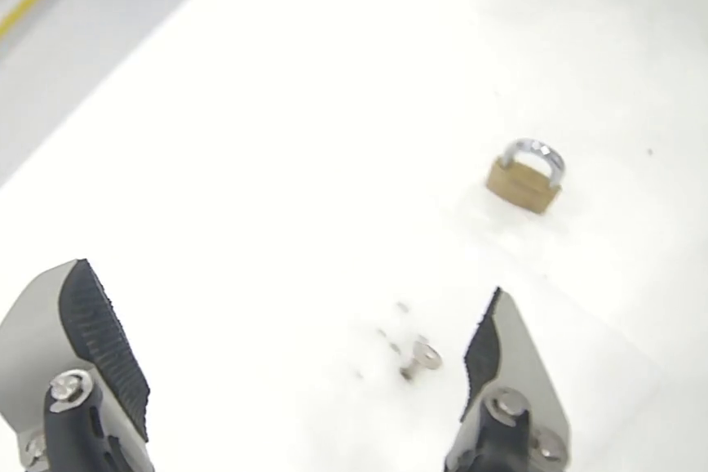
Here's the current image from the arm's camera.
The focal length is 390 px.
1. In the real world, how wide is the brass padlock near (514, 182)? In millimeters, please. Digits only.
41
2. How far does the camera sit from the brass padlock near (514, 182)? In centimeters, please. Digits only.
25.2
